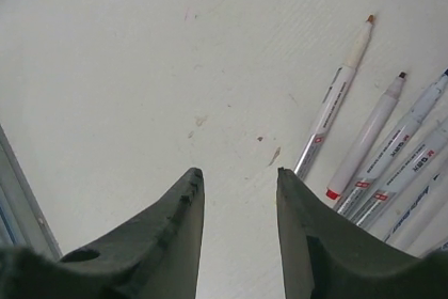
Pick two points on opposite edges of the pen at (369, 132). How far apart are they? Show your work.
True span: about 8.7 cm
Endpoints: (330, 198), (405, 73)
Apparent span = sqrt((405 - 330)^2 + (198 - 73)^2) = 146 px
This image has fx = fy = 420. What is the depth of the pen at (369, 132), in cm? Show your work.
Depth = focal length * true span / apparent span = 420 * 8.7 / 146 = 25.0 cm
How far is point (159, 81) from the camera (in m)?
0.339
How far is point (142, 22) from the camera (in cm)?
35.2
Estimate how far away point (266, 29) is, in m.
0.291
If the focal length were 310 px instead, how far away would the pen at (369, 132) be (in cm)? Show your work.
Depth = focal length * true span / apparent span = 310 * 8.7 / 146 = 18.5 cm
